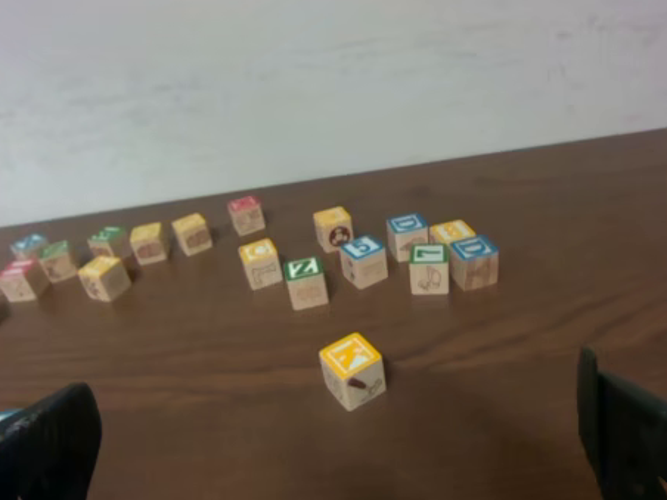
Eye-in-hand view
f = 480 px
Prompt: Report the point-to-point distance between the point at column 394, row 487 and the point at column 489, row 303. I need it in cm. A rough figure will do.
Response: Approx. 17 centimeters

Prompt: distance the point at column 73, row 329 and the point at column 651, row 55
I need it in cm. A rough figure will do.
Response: Approx. 69 centimeters

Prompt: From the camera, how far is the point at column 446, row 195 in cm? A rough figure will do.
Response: Approx. 53 centimeters

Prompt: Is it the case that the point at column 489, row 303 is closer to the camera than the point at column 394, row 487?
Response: No

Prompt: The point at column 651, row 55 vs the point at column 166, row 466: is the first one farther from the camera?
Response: Yes

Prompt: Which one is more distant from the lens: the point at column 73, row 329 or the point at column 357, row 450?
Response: The point at column 73, row 329

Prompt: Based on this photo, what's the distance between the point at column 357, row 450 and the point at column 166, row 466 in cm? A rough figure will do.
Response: Approx. 12 centimeters

